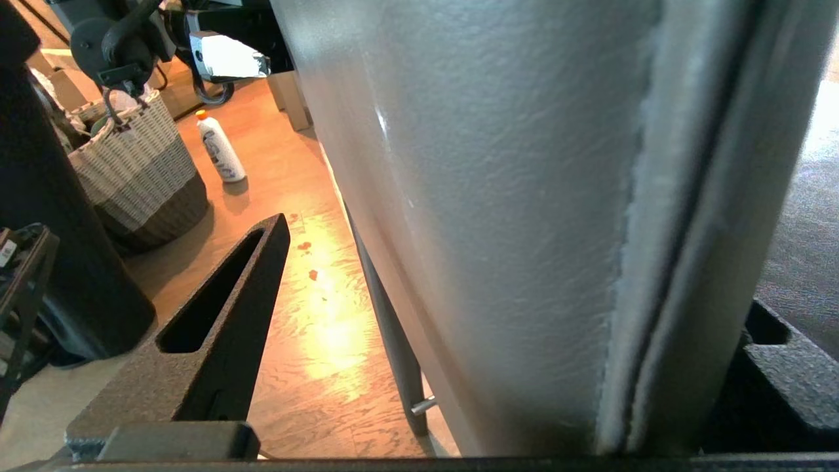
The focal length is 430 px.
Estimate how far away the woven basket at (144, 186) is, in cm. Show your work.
Physical size ~ 38.4 cm
Endpoints: (110, 119), (171, 239)
Apparent size = sqrt((171 - 110)**2 + (239 - 119)**2) = 135 px
Depth = focal length * physical size / apparent size = 430 * 38.4 / 135 = 122.3 cm
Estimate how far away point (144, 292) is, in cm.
116.8
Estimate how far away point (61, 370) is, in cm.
99.1
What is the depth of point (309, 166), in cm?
149.5
